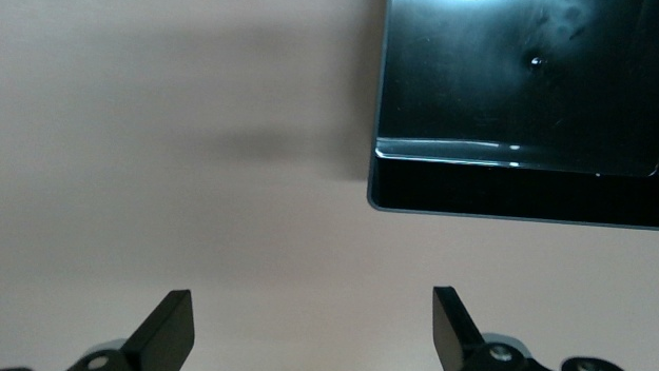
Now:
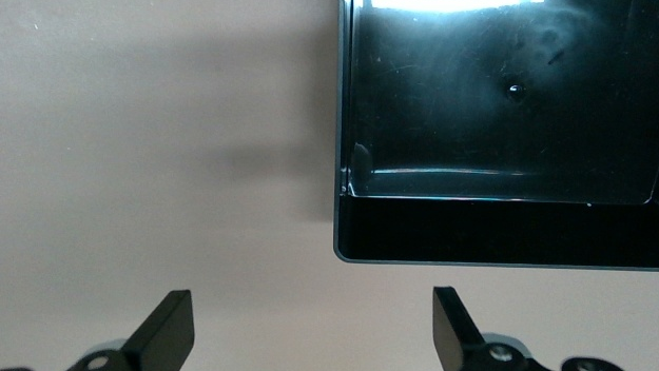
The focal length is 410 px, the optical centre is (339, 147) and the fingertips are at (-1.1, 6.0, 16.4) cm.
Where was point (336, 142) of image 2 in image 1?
[377, 103]
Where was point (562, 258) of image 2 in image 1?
[574, 217]
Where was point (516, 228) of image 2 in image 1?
[531, 190]
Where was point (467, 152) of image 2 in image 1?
[488, 119]
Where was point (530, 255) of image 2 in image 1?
[545, 213]
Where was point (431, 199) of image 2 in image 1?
[453, 163]
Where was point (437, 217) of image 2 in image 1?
[458, 178]
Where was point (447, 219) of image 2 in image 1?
[468, 180]
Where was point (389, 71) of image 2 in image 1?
[421, 38]
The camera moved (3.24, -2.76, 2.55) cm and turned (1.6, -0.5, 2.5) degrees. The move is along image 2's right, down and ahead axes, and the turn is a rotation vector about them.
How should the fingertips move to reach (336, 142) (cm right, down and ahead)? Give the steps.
Match in image 1: (377, 103)
Lens distortion: small
With the camera's turn undone = (377, 103) rotated by (-1.6, 0.5, -2.5) degrees = (379, 113)
Parallax in x = 379 - 336 = 43 px
Pixels from centre = 379 - 339 = 40 px
Depth = (focal length * move right - pixels from centre * move ahead) / parallax = (410 * 3.24 - 40 * 2.55) / 43 = (1328.4 - 102) / 43 = 1226.4 / 43 = 28.5 cm
Right of the camera = (x - centre x) * depth / focal length = (336 - 339) * 28.5 / 410 = -0.2 cm
Down from the camera = (y - centre y) * depth / focal length = (142 - 147) * 28.5 / 410 = -0.3 cm
From the fingertips = (right, down, depth) - fingertips = (-0.2, -0.3, 28.5) - (-1.1, 6.0, 16.4) = (0.9, -6.3, 12.1) cm
Would closing now pinch that exact spot? no
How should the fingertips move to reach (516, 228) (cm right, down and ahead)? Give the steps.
Match in image 1: (531, 190)
Lens distortion: small
With the camera's turn undone = (531, 190) rotated by (-1.6, 0.5, -2.5) degrees = (538, 193)
Parallax in y = 193 - 228 = -35 px
Pixels from centre = 193 - 147 = 46 px
Depth = (focal length * move down - pixels from centre * move ahead) / parallax = (410 * (-2.76) - 46 * 2.55) / (-35) = (-1131.6 - 117.3) / (-35) = -1248.9 / (-35) = 35.7 cm
Right of the camera = (x - centre x) * depth / focal length = (516 - 339) * 35.7 / 410 = 15.4 cm
Down from the camera = (y - centre y) * depth / focal length = (228 - 147) * 35.7 / 410 = 7.1 cm
From the fingertips = (right, down, depth) - fingertips = (15.4, 7.1, 35.7) - (-1.1, 6.0, 16.4) = (16.5, 1.1, 19.3) cm
Would closing now pinch that exact spot? no
